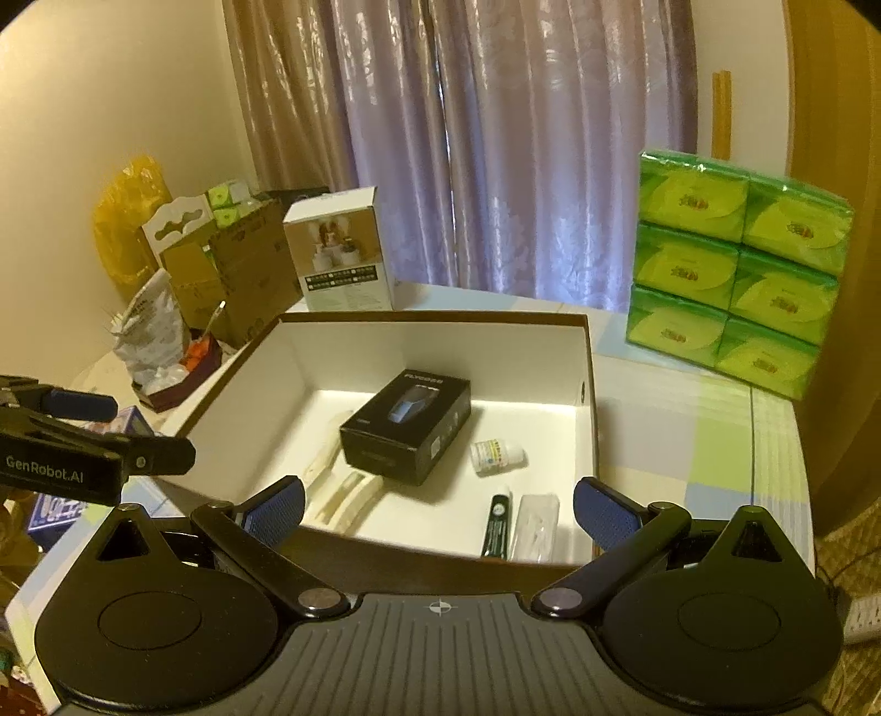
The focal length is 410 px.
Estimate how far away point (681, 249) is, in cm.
39.9
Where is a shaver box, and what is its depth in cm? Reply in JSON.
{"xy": [399, 436], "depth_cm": 34.5}
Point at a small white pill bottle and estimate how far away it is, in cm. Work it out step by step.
Pixel: (490, 456)
Endpoints: (471, 460), (523, 450)
Apparent span = √((523 − 471)² + (460 − 450)²) = 53 px
Physical span ≈ 5.0 cm
Distance from the camera = focal length × physical span ÷ apparent span = 410 × 5.0 ÷ 53 = 38.7 cm
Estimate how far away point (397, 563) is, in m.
0.228
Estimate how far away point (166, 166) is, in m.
1.326
